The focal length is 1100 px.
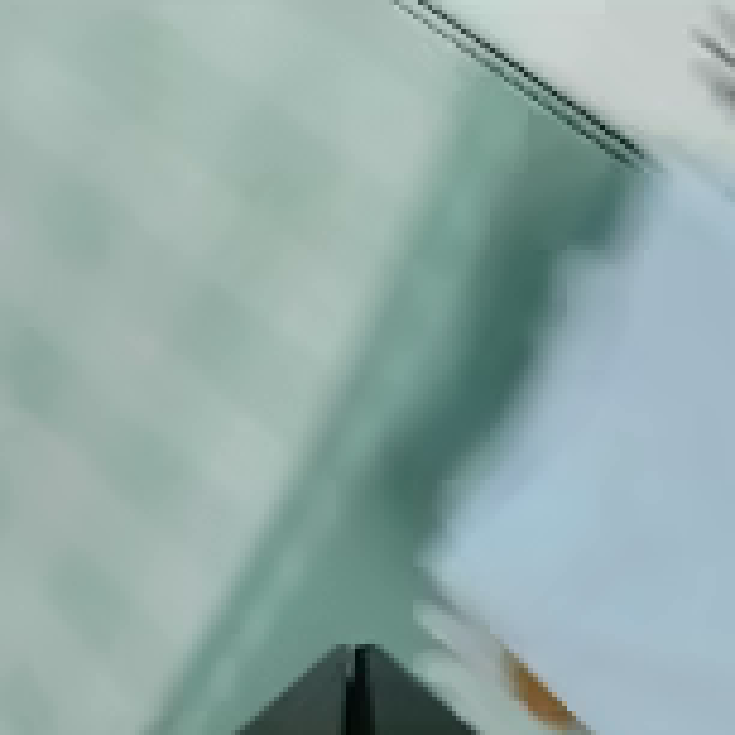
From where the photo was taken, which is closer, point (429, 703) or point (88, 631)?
point (429, 703)

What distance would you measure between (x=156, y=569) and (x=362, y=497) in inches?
4.61

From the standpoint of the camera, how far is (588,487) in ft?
1.475

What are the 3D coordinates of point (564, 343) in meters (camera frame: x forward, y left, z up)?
(0.452, -0.080, 0.010)

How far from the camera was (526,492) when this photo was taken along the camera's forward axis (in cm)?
45.9

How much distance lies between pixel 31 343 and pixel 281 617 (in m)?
0.182

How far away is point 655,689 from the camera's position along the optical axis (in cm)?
44.3

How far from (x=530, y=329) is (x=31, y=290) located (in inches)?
9.60

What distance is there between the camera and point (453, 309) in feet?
1.547

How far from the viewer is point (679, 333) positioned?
436 mm

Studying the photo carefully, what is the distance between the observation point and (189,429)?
0.515 metres

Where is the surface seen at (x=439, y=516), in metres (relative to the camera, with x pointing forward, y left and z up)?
(0.478, -0.032, -0.065)

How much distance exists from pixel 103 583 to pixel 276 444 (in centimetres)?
12.3

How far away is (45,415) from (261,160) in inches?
6.64

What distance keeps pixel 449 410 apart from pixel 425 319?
0.133 ft

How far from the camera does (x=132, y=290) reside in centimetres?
51.8

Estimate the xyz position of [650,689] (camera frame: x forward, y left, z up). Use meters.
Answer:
(0.443, -0.116, -0.132)

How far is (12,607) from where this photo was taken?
1.851ft

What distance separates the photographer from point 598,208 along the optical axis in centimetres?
44.9

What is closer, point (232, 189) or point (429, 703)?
point (429, 703)

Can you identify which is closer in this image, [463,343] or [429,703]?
[429,703]
